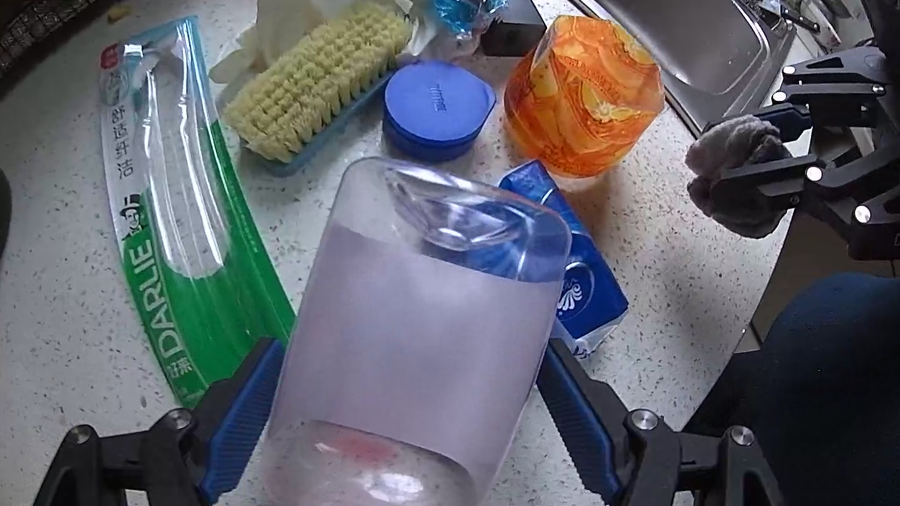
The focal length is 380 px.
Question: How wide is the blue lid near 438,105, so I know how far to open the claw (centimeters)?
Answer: Just about 4.3 centimeters.

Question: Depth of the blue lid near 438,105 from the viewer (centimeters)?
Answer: Around 14.8 centimeters.

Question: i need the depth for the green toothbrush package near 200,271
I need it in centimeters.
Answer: The camera is 13.1 centimeters from the green toothbrush package near 200,271.

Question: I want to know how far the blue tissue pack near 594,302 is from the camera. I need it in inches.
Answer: 5.0 inches from the camera.

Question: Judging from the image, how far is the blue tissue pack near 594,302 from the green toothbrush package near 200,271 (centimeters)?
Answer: Looks like 14.9 centimeters.

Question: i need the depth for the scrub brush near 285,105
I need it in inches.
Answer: Its depth is about 5.3 inches.

